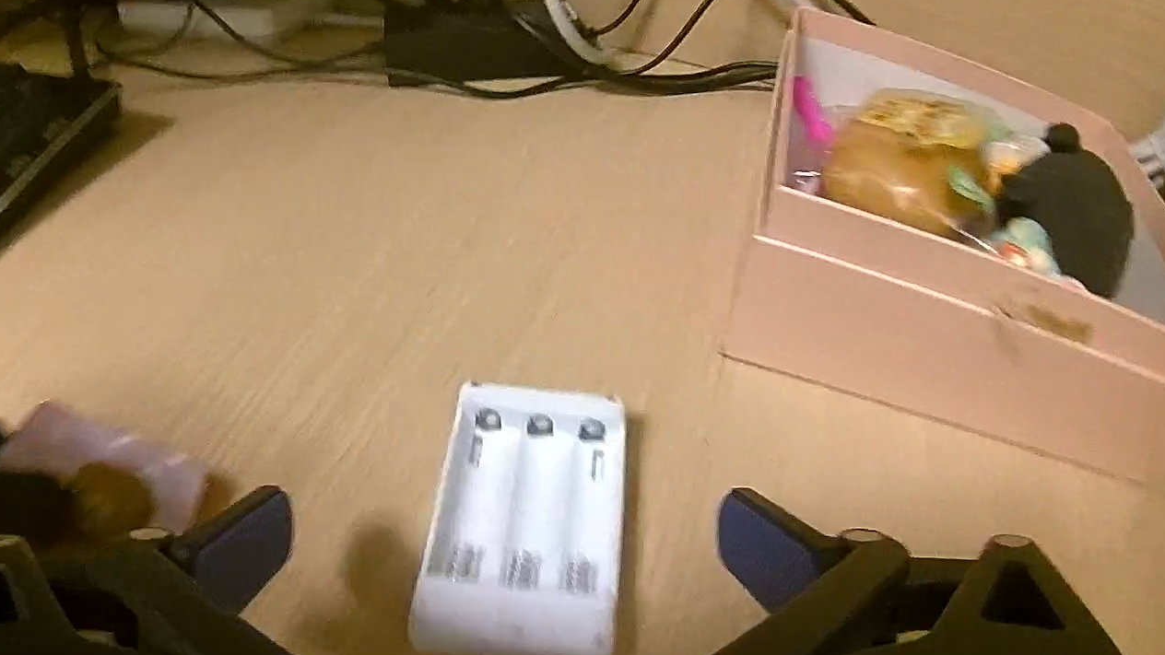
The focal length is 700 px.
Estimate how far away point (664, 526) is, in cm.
18.5
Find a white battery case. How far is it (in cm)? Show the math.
Pixel: (525, 520)
Endpoints: (433, 514), (623, 534)
Size in pixels = √((623 − 433)² + (534 − 514)²) = 191 px
Real size ≈ 4.8 cm
Distance from the camera = focal length × real size / size in pixels = 700 × 4.8 / 191 = 17.6 cm
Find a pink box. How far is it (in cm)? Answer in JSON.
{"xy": [954, 335], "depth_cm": 18.3}
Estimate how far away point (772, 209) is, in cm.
18.7
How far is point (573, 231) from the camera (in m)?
0.274
